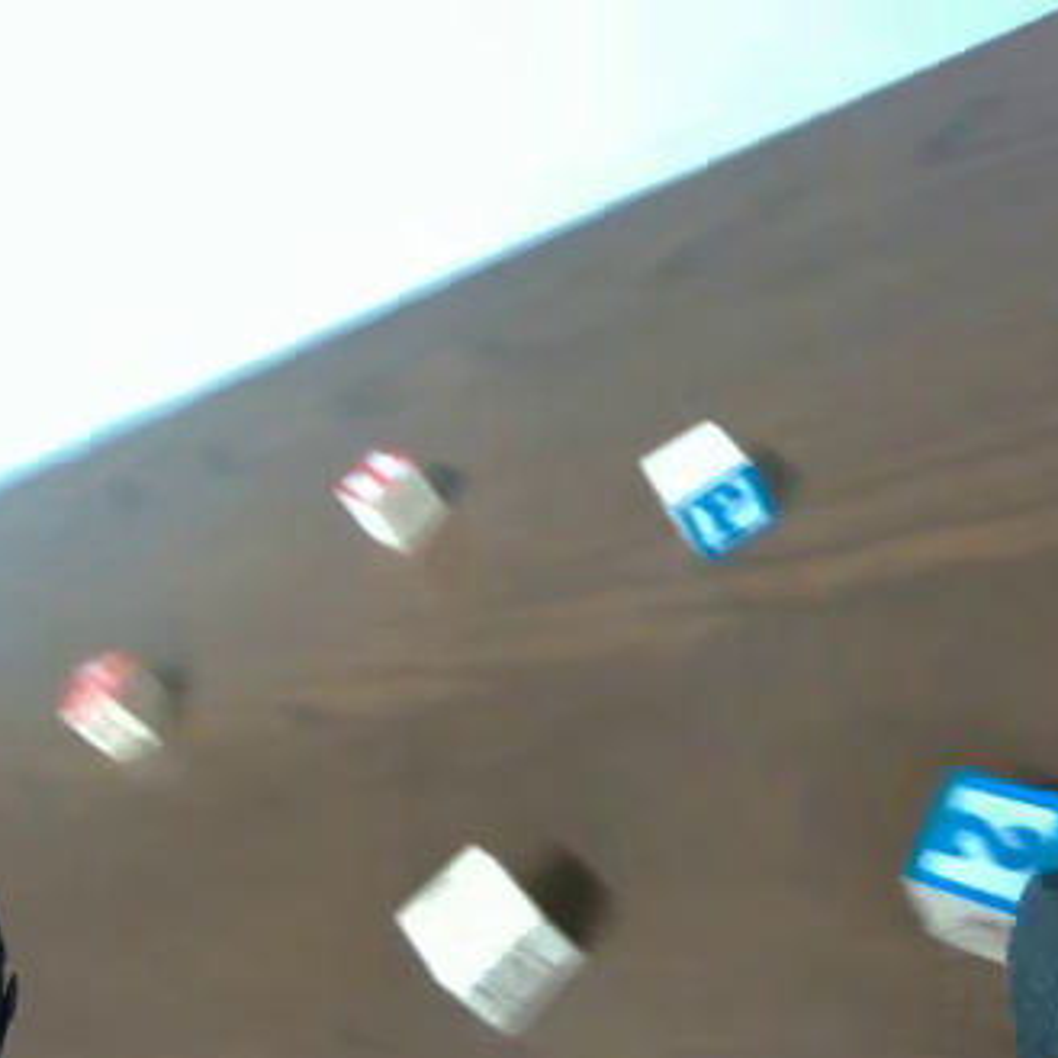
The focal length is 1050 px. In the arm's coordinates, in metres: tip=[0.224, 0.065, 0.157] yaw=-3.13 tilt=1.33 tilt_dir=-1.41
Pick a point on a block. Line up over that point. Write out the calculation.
Block: at (1004, 831)
Spot straight below the gripper: below the image
Gap right in the image ≈ 0.044 m
Gap up in the image ≈ 0.083 m
Image right, in the arm's axes = (cos(yaw), sin(yaw)) = (cos(-3.13), sin(-3.13)) = (-1.000, -0.012)
Image up, in the arm's axes = (-sin(yaw), cos(yaw)) = (0.012, -1.000)
Move = gap right × image right + gap up × image up = 0.044 × (-1.000, -0.012) + 0.083 × (0.012, -1.000) = (-0.043, -0.084) m
Goal = tip + move = (0.224, 0.065) + (-0.043, -0.084) = (0.181, -0.019) m
Length of the move = √((-0.043)² + (-0.084)²) = 0.094 m
Lined up already (within 0.02 m)? 0.094 ≥ 0.02, so no
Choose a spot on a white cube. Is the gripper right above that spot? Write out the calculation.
White cube: at (110, 709)
Spot straight below the gripper: below the image
Gap right in the image ≈ -0.273 m
Gap up in the image ≈ 0.254 m
Image right, in the arm's axes = (cos(yaw), sin(yaw)) = (cos(-3.13), sin(-3.13)) = (-1.000, -0.012)
Image up, in the arm's axes = (-sin(yaw), cos(yaw)) = (0.012, -1.000)
Move = gap right × image right + gap up × image up = -0.273 × (-1.000, -0.012) + 0.254 × (0.012, -1.000) = (0.276, -0.251) m
Goal = tip + move = (0.224, 0.065) + (0.276, -0.251) = (0.500, -0.186) m
Length of the move = √(0.276² + (-0.251)²) = 0.373 m
Lined up (within 0.02 m)? 0.373 ≥ 0.02, so no
